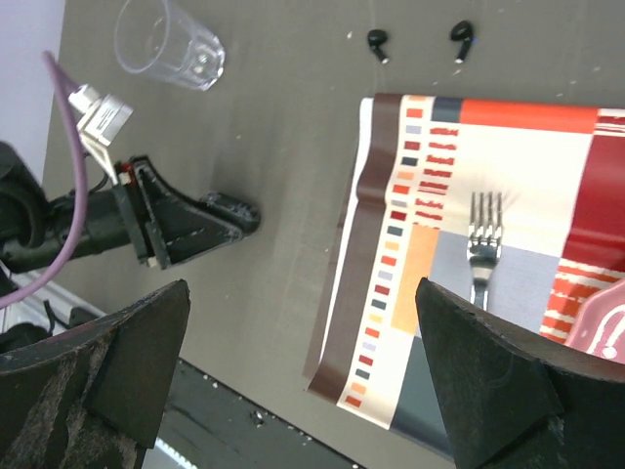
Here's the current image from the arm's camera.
Question: How far is the fork near 484,224 in front of your fingers, counting only the gripper's forward direction? No need to be exact.
Answer: 126 mm

Question: How far must the arm move sideways so the gripper is aligned with the fork near 484,224? No need to be exact.
Answer: right by 144 mm

